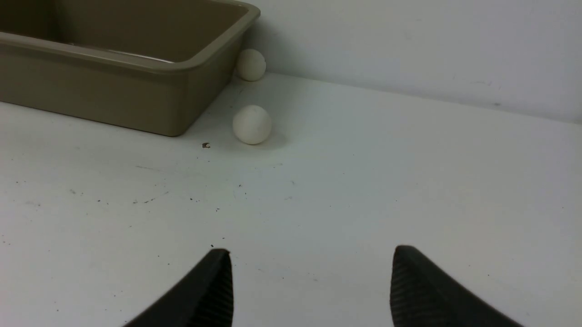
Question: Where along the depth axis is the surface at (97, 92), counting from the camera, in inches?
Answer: 15.6 in

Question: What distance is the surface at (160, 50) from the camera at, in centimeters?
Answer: 56.9 cm

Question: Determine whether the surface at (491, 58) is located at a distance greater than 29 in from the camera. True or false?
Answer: false

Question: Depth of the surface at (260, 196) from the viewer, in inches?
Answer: 14.5 in

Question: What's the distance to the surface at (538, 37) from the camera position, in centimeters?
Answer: 51.0 cm

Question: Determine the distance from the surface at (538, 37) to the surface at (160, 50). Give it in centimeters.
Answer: 48.9 cm

